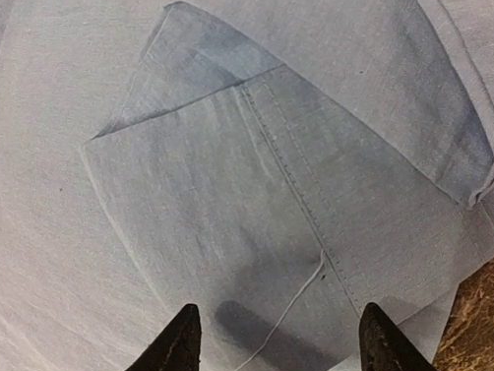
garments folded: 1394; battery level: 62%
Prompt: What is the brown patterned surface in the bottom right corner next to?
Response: the fabric

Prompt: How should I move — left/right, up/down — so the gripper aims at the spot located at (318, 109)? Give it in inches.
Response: 0 inches to the right and 2 inches up.

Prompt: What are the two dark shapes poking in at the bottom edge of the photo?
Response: gripper fingers

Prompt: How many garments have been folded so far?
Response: 1394 garments

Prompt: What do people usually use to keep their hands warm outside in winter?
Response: gloves or mittens

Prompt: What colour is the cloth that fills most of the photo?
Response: The cloth is a pale greyish blue.

